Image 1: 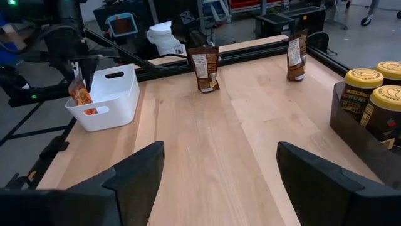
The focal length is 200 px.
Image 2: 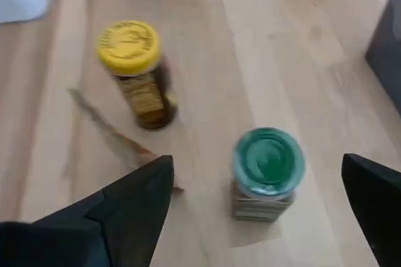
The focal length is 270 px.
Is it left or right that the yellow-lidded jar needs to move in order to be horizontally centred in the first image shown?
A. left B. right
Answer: A. left
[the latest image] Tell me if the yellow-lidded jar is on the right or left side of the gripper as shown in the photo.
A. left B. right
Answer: A. left
